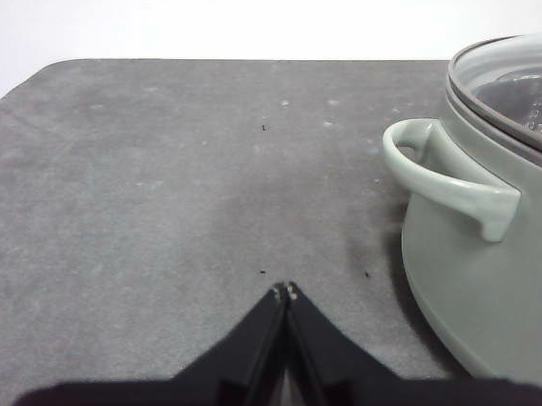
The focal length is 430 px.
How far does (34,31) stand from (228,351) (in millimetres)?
779

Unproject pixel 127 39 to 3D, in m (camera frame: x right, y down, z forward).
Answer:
(-0.233, -0.266, 0.720)

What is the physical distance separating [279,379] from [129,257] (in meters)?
0.232

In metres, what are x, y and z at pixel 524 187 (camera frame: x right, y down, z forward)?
(0.096, -0.006, 0.163)

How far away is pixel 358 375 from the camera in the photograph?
78mm

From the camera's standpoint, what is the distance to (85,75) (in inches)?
26.47

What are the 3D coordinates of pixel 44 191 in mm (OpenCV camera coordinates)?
(-201, -10, 393)

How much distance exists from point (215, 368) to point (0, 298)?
26.3 cm

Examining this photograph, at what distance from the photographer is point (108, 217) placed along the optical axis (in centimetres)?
36.0

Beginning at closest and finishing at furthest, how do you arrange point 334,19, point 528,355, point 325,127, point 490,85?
point 528,355
point 490,85
point 325,127
point 334,19

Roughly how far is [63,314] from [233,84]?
1.451 feet

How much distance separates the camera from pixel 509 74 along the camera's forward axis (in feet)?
0.909

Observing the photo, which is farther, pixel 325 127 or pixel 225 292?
pixel 325 127

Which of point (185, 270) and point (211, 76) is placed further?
point (211, 76)

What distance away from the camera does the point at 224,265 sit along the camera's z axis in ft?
1.024

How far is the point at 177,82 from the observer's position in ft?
2.116

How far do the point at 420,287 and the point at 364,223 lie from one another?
114mm

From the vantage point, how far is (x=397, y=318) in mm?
270

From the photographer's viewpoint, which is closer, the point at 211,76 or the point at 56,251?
the point at 56,251

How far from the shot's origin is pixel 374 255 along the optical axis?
1.050 ft

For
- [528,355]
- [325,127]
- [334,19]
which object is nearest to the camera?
[528,355]

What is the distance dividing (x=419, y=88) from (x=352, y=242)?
383mm

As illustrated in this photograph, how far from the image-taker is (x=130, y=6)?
2.265 feet
